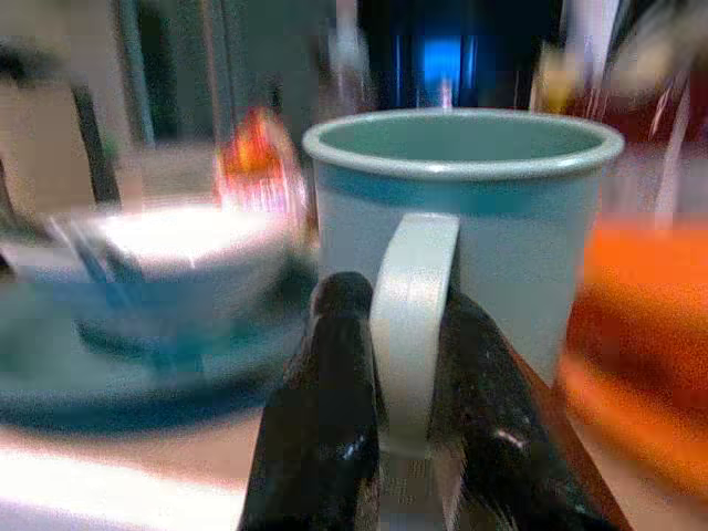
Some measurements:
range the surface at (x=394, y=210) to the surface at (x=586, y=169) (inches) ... 1.8
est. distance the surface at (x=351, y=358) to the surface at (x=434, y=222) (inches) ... 1.7
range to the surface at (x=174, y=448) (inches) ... 6.9
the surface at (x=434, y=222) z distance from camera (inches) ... 3.7
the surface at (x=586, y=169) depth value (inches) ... 4.0
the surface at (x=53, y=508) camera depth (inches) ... 5.9
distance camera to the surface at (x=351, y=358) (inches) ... 2.5
